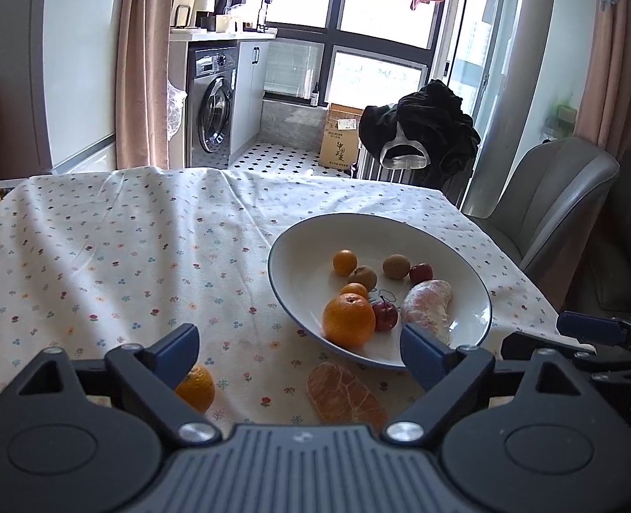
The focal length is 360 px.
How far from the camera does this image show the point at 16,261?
0.903 feet

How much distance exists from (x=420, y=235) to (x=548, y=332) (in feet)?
0.624

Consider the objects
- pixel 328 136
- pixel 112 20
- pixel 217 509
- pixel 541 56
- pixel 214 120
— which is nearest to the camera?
pixel 217 509

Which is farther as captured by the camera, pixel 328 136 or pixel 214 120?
pixel 328 136

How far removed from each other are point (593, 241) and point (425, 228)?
1.087 m

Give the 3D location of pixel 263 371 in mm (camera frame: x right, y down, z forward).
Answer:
(-38, 85, 252)

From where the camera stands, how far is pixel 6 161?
712 mm

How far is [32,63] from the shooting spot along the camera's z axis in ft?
1.931

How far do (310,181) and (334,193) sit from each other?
1.83 inches

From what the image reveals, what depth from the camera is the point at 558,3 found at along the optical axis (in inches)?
31.10

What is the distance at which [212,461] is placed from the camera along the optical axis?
0.169 feet

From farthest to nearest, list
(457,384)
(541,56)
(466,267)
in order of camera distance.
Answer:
(541,56), (466,267), (457,384)

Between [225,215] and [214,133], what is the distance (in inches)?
63.97

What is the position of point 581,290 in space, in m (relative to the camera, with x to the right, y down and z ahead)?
(1.024, 0.139, 1.083)

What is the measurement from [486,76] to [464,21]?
0.734 meters

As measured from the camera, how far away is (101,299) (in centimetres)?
26.8

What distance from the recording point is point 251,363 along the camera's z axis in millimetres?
256

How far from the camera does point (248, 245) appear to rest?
0.373 metres

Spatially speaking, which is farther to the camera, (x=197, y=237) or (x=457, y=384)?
(x=197, y=237)

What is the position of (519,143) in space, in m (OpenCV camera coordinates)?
(0.766, -0.412, 1.120)

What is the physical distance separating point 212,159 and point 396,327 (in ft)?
6.061

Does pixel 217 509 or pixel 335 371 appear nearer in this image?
pixel 217 509

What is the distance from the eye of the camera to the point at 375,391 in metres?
0.251
